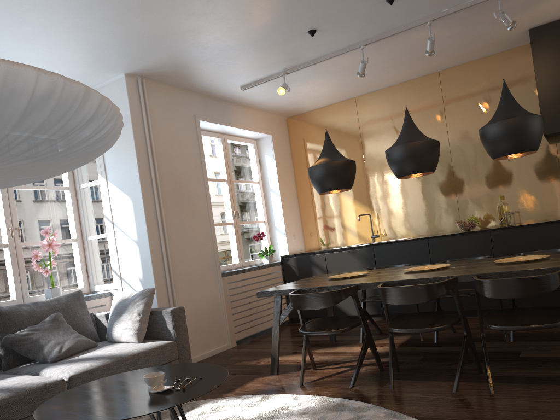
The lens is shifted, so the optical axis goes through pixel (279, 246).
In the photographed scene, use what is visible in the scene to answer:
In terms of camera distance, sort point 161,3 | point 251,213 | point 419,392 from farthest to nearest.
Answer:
1. point 251,213
2. point 161,3
3. point 419,392

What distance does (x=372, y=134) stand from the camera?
618 cm

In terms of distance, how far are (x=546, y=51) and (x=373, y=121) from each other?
2.05 m

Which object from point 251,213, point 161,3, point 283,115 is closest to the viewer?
point 161,3

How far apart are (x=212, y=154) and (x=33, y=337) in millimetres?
49453

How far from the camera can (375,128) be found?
6.15 metres

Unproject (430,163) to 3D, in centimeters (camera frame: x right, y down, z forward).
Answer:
(111, -61, 359)

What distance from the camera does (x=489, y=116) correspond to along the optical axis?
17.8ft

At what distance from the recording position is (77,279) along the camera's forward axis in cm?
3102

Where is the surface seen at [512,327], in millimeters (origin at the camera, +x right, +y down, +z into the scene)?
(1310, 459, 2722)

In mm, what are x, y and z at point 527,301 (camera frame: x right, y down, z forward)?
(2427, 536, 4743)

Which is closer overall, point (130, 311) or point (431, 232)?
point (130, 311)

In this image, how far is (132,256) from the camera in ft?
15.0

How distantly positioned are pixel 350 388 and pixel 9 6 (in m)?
3.34

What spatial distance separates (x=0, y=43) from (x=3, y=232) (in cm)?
3104

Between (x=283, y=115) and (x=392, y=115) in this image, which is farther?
(x=283, y=115)

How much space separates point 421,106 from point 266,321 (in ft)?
10.5

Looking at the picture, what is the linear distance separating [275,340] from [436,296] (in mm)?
1453

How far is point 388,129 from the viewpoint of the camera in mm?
6067

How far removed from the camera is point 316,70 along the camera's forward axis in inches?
200

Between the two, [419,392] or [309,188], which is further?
[309,188]

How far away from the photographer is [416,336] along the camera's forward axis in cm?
452

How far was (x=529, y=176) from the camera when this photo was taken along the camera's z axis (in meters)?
5.27
